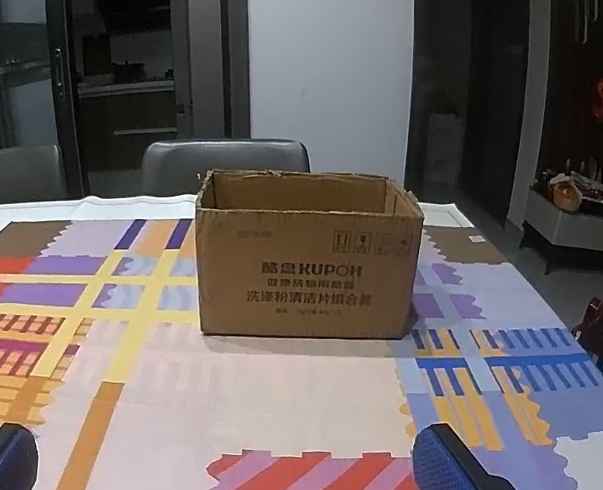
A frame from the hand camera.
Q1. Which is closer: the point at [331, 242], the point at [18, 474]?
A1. The point at [18, 474].

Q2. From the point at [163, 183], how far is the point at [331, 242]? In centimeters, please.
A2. 61.6 centimetres.

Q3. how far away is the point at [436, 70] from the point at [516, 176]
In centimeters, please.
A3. 134.4 centimetres.

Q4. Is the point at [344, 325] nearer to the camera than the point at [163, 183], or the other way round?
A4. The point at [344, 325].

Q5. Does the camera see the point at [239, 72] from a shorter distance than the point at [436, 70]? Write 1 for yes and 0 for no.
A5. 1

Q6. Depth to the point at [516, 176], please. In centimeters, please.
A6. 280.9 centimetres.

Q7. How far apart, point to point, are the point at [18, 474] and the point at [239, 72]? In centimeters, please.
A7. 162.2 centimetres.

